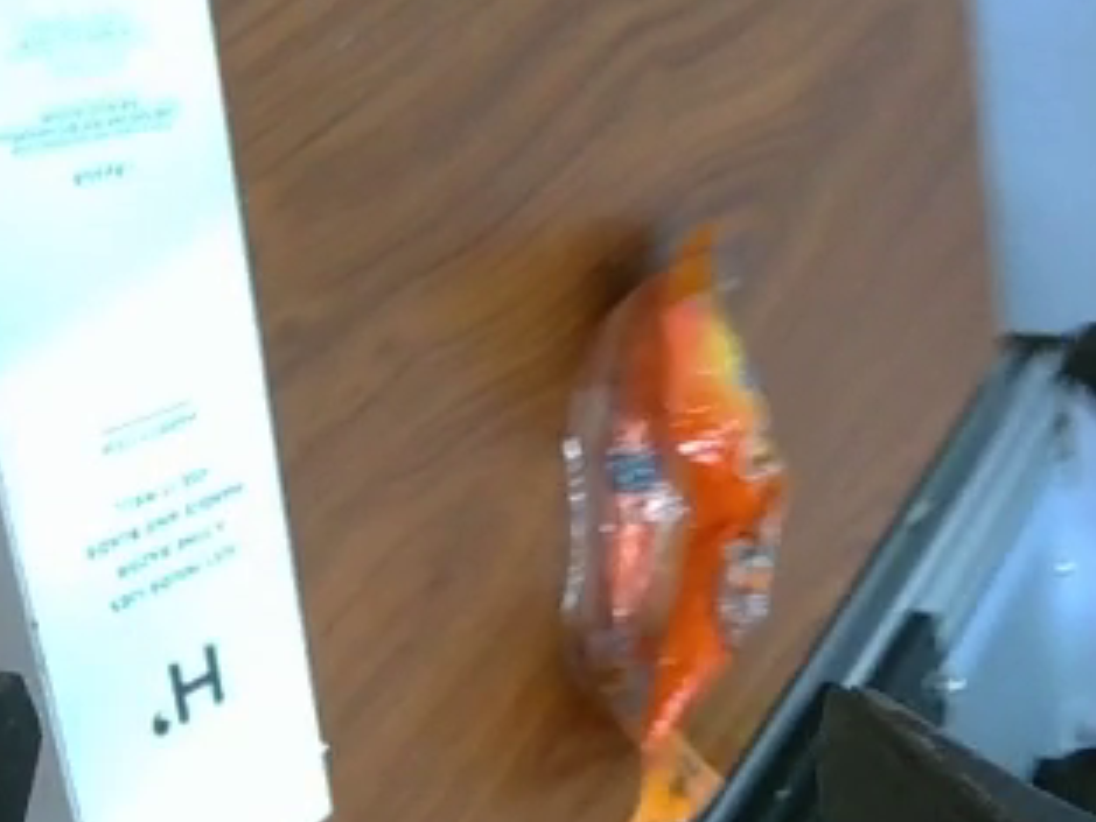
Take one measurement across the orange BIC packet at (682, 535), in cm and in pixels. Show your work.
Physical size ≈ 5.8 cm
Edges: (572, 535), (779, 535)
Apparent size = 779 - 572 = 207 px
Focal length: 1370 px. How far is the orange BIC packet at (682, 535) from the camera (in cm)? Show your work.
Distance from the camera = focal length · physical size / apparent size = 1370 · 5.8 / 207 = 38.4 cm
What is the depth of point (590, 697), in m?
0.412
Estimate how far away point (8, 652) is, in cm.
22.1
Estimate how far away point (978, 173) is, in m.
0.607
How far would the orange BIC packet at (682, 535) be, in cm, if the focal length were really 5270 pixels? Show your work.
Distance from the camera = focal length · physical size / apparent size = 5270 · 5.8 / 207 = 147.7 cm
